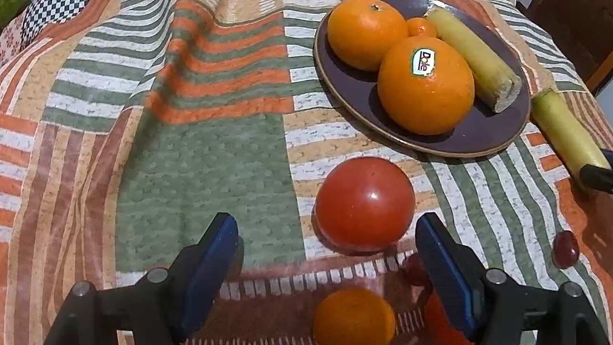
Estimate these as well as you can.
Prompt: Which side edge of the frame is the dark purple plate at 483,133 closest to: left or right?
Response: right

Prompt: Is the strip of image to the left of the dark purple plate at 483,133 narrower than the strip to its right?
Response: no

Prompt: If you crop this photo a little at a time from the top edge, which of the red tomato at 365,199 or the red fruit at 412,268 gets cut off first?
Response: the red tomato

